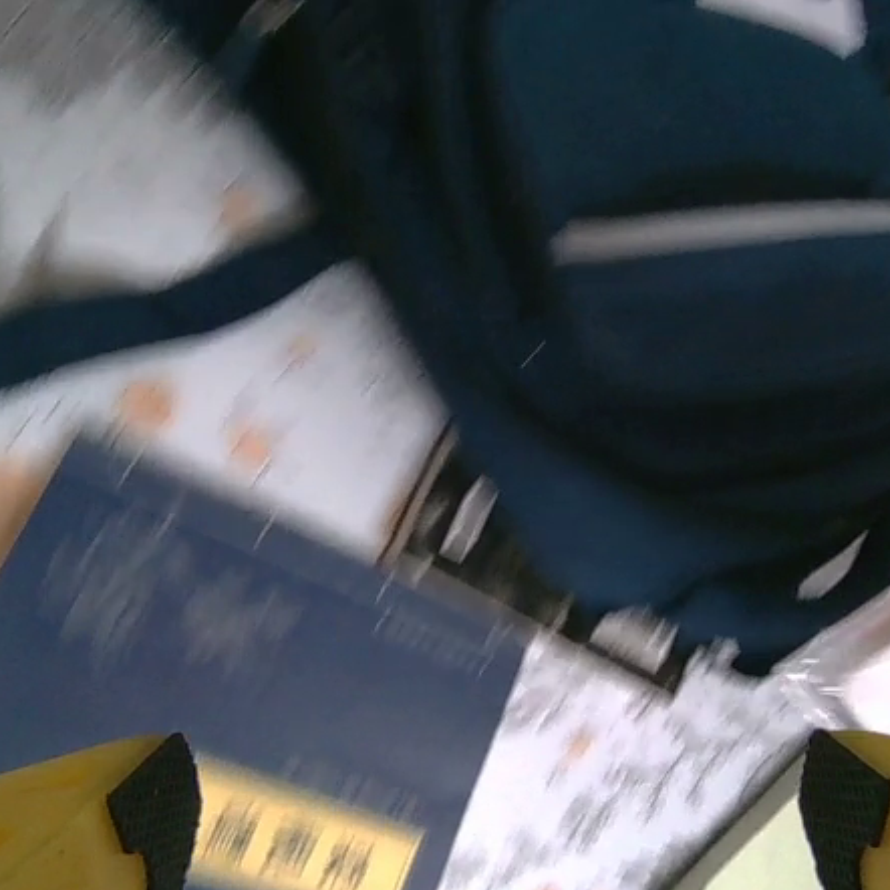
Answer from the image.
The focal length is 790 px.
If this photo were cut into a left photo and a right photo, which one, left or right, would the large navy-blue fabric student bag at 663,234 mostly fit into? right
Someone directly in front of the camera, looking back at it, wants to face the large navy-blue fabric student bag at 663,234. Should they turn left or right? left
